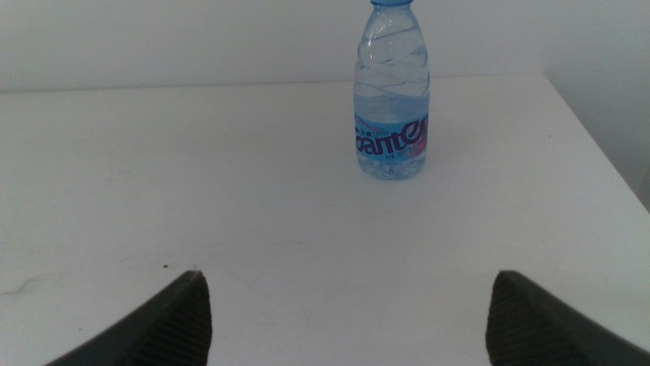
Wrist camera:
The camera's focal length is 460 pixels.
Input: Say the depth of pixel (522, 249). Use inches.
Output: 13.2 in.
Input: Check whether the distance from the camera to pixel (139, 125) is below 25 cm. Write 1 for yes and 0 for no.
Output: 0
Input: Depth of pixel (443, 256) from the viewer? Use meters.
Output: 0.335 m.
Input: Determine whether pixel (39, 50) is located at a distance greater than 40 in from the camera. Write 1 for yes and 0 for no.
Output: 0
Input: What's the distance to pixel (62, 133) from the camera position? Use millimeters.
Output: 537 mm.
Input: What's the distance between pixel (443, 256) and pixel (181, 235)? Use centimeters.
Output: 20.8 cm.
